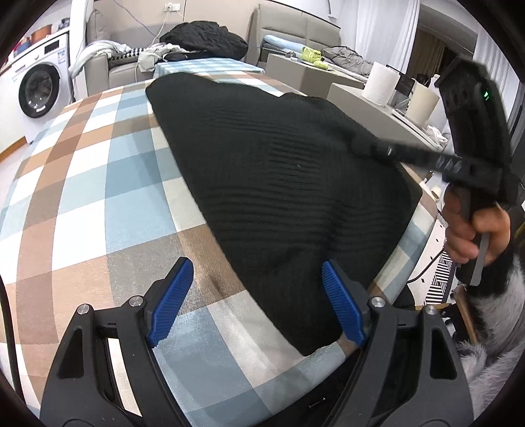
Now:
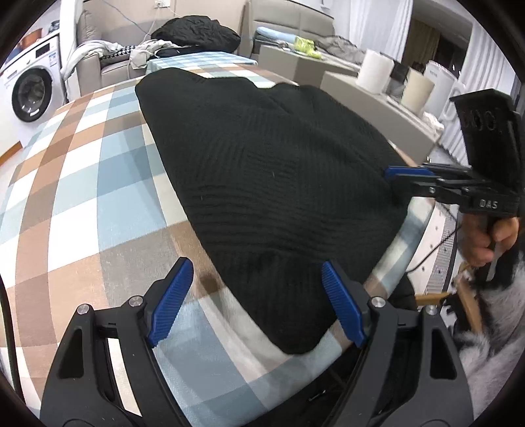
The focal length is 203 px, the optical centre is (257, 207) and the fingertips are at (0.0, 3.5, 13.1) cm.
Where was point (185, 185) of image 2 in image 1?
[199, 185]
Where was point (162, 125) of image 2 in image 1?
[175, 128]
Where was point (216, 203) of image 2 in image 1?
[230, 203]
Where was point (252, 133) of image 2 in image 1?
[264, 138]
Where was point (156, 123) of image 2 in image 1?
[169, 125]
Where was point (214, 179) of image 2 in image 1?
[228, 180]
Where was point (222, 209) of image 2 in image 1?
[237, 209]
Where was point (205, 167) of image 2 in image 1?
[219, 168]
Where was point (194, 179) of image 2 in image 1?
[208, 180]
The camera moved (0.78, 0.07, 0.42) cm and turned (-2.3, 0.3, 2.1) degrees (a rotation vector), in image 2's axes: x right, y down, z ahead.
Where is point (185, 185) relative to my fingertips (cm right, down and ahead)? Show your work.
Same point in image 1: (199, 185)
Lens distortion: too large to triangulate
Depth by eye ≈ 15.6 cm
Right of the camera ≈ -5.8 cm
Down from the camera ≈ -1.8 cm
Offset = (right, down, depth) - fingertips = (-5.8, -1.8, 15.6) - (0.0, 3.5, 13.1) = (-5.8, -5.3, 2.5) cm
Is that point where the fingertips would close? no
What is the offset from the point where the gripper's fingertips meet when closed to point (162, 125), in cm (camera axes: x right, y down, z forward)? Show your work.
Same point in image 1: (175, 128)
Lens distortion: too large to triangulate
Depth by eye ≈ 19.3 cm
Right of the camera ≈ -10.5 cm
Down from the camera ≈ -9.0 cm
Offset = (right, down, depth) - fingertips = (-10.5, -9.0, 19.3) - (0.0, 3.5, 13.1) = (-10.5, -12.5, 6.2) cm
Is that point where the fingertips would close? no
